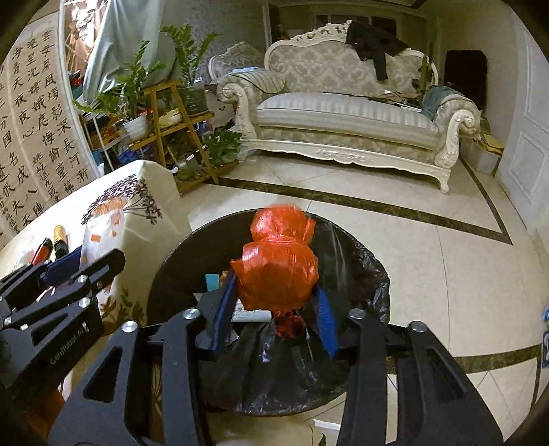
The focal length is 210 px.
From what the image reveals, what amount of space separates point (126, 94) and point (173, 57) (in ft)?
1.918

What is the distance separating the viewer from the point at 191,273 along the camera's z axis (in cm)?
28.8

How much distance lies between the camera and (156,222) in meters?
0.284

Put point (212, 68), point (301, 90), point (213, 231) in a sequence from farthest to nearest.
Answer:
point (212, 68) > point (301, 90) > point (213, 231)

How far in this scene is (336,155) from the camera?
53.16 inches

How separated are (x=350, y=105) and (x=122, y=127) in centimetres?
150.8

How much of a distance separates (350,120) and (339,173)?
0.383m

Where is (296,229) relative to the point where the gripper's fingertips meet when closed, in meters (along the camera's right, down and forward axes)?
(0.012, -0.032, 0.003)

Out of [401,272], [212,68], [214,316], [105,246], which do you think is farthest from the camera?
[212,68]

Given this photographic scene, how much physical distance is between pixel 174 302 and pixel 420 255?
3.374 ft

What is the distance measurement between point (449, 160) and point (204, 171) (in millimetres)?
1698

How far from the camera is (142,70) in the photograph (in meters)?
0.801

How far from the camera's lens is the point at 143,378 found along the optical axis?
0.046 meters

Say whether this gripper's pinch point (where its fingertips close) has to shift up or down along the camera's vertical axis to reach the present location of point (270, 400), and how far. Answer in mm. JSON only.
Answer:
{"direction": "down", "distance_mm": 118}

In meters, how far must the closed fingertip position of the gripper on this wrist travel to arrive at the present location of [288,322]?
0.109

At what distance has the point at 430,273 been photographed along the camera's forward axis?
0.758 metres

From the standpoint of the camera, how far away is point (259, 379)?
162 millimetres

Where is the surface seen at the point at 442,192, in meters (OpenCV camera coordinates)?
(1.192, -0.206, 1.150)

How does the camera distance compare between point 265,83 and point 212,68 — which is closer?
point 265,83

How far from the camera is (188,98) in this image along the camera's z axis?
1027 millimetres

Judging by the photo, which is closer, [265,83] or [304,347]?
[304,347]

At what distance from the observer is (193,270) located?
0.291m

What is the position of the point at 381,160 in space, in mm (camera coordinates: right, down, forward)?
(701, -408, 1239)

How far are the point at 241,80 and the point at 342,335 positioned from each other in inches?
62.36

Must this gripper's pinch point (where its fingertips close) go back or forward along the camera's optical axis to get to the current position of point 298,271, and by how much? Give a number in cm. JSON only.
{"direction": "back", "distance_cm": 3.0}

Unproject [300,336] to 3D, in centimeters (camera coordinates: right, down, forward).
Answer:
(2.8, 12.5, 20.6)

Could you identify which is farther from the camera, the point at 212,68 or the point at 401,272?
the point at 212,68
